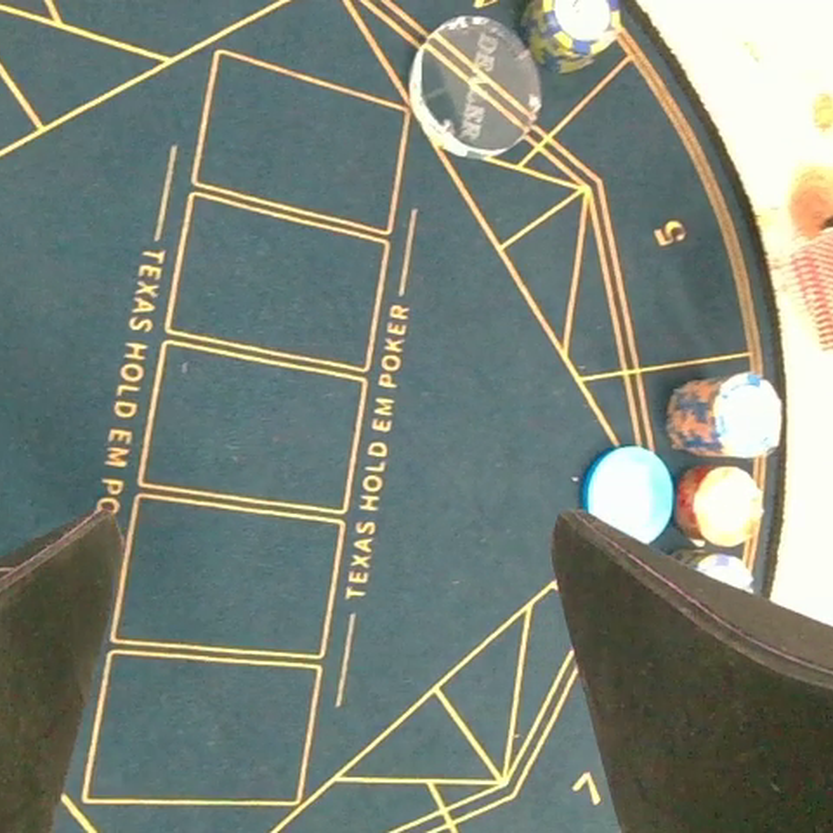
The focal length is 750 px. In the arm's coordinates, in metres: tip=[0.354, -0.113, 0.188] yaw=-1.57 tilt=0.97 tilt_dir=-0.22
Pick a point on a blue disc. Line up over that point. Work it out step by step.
Blue disc: at (625, 485)
Where the gripper would land: (218, 493)
Gap right in the picture ≈ 0.198 m
Gap up in the picture ≈ 0.003 m
Picture right, in the arm's axes = (cos(yaw), sin(yaw)) = (cos(-1.57), sin(-1.57)) = (0.001, -1.000)
Picture up, in the arm's axes = (-sin(yaw), cos(yaw)) = (1.000, 0.001)
Move = gap right × picture right + gap up × picture up = 0.198 × (0.001, -1.000) + 0.003 × (1.000, 0.001) = (0.003, -0.198) m
Target = tip + move = (0.354, -0.113) + (0.003, -0.198) = (0.357, -0.311) m
Length of the move = √(0.003² + (-0.198)²) = 0.198 m
Lined up before moving (within 0.02 m)? 0.198 ≥ 0.02, so no
